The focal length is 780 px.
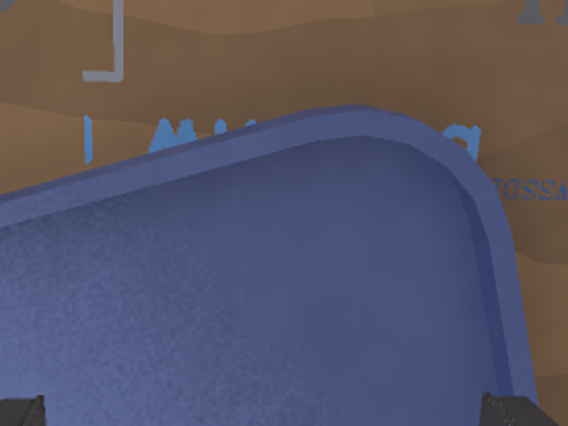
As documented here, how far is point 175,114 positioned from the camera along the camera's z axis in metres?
0.209

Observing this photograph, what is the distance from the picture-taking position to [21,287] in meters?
0.213

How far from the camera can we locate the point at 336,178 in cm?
21.2

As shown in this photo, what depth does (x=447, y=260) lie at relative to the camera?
22.0cm

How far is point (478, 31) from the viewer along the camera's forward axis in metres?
0.210

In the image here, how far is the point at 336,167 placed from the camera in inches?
8.34

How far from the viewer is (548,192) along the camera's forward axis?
0.724 feet

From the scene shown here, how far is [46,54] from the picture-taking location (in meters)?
0.203

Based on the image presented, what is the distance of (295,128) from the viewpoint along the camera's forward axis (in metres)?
0.193
